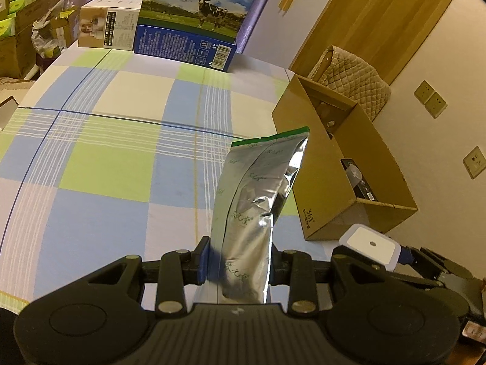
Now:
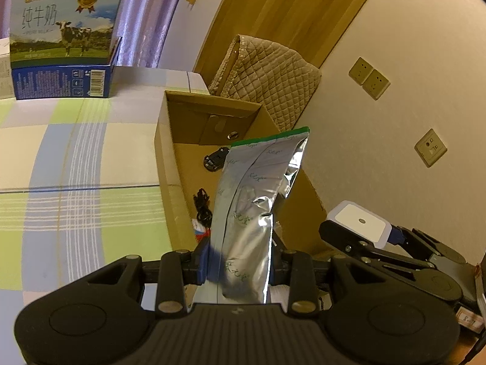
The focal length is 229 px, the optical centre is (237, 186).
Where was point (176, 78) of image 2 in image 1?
[278, 72]
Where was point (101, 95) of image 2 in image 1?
[222, 68]
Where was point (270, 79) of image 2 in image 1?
[352, 87]
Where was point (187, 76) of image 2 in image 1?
[285, 72]
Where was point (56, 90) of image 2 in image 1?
[179, 53]
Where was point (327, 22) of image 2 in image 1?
[400, 46]
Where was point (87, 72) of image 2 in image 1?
[214, 46]
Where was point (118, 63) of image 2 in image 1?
hidden
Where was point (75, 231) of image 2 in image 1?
[212, 162]
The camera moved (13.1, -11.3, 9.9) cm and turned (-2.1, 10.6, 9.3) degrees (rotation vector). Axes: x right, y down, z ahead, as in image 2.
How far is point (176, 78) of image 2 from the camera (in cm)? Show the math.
Same point in image 1: (278, 72)
Lens distortion: too large to triangulate
Estimated depth ≈ 65.2 cm
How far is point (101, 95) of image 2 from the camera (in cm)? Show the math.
Same point in image 1: (222, 68)
Lens distortion: too large to triangulate
Estimated depth ≈ 46.7 cm
